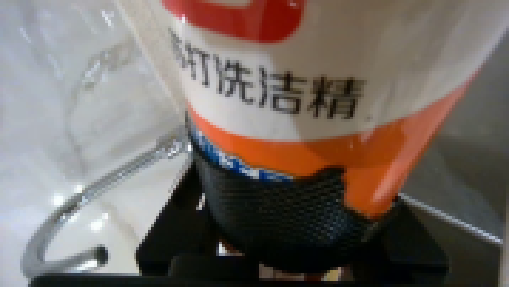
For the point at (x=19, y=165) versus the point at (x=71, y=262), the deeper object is the point at (x=19, y=165).
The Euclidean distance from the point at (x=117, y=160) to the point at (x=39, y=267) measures 20.3 centimetres.
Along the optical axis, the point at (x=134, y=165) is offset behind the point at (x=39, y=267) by 10.5 centimetres.
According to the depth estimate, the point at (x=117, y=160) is 47.8 centimetres from the camera.
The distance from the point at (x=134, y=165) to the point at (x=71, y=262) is 17.1 centimetres.
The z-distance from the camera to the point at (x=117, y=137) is 46.3 centimetres.
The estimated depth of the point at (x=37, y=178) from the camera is 45.1 centimetres.
